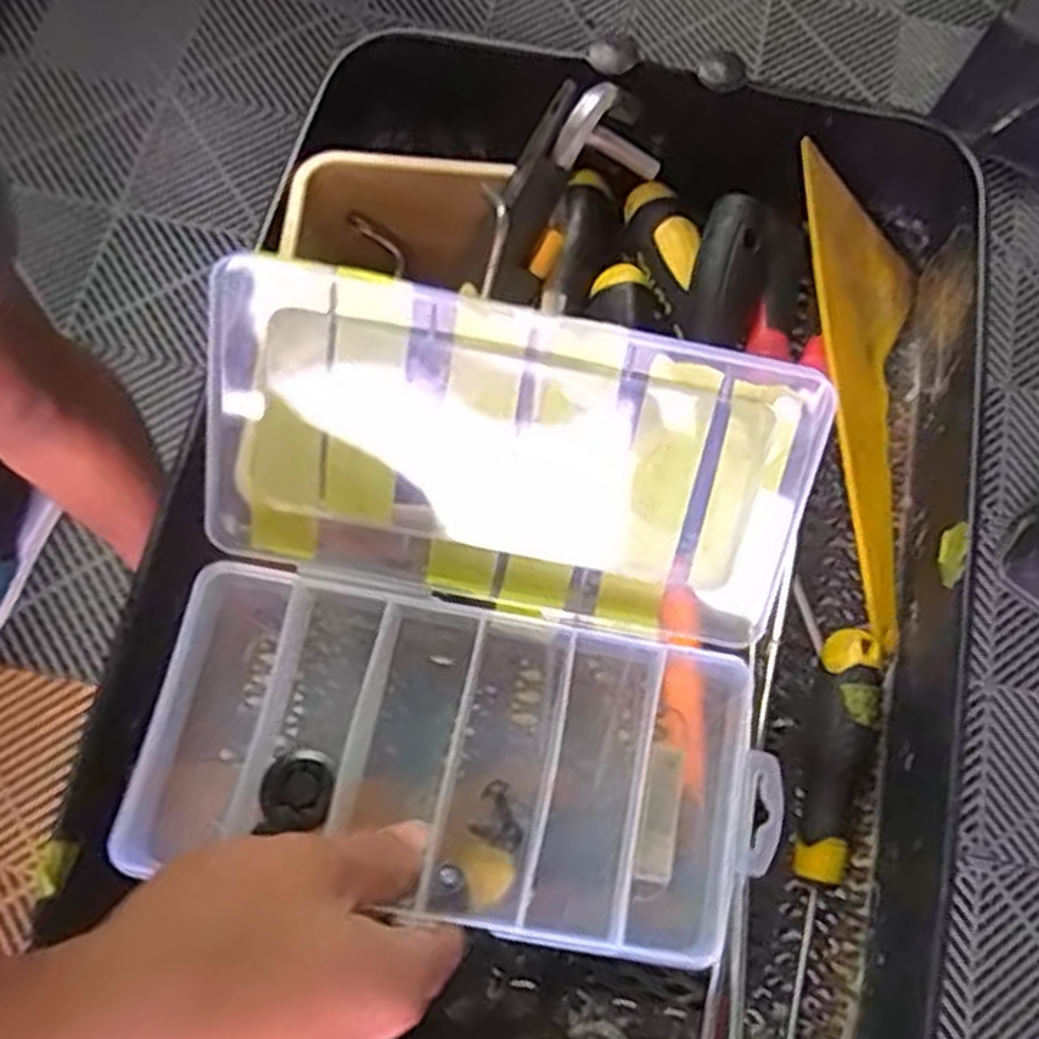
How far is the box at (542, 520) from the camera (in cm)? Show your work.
Edge pixels: (163, 683), (758, 789)
Physical size: about 20.8 cm
Apparent size = sqrt((758 - 163)^2 + (789 - 683)^2) = 604 px
Focal length: about 960 px
Distance from the camera = focal length * physical size / apparent size = 960 * 20.8 / 604 = 33.1 cm
